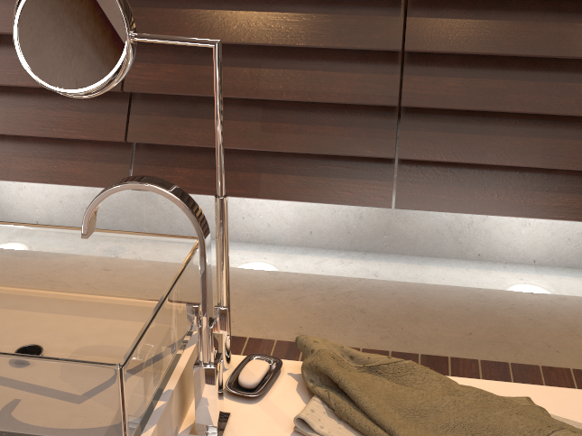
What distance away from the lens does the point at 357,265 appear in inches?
119

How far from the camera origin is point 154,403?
39.8 inches

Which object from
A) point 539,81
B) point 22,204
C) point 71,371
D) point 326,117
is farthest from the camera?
point 22,204

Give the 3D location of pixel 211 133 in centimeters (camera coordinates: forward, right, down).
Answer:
(287, -29, -31)

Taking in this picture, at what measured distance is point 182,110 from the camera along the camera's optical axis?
289 centimetres

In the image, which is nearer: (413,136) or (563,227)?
(413,136)

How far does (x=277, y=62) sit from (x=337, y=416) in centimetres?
185

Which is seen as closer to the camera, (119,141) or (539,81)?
(539,81)

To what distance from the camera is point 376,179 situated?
2869 mm

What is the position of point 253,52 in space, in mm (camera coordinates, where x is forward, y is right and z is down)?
(2785, -133, -579)

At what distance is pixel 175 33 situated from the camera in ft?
8.96

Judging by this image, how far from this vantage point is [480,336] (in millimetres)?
2454

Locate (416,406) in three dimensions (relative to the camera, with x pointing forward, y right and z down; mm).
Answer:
(1082, 168, 253)

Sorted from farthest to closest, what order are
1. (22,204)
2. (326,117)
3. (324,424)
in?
1. (22,204)
2. (326,117)
3. (324,424)

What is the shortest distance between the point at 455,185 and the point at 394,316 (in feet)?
1.86

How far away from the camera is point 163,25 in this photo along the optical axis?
274cm

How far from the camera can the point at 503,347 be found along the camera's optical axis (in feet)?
7.88

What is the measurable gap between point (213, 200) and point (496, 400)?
2.15 metres

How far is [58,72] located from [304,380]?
0.56 metres

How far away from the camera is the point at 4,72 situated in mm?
2905

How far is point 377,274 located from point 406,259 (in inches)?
7.0

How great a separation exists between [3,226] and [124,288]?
207 mm

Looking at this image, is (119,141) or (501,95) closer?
(501,95)
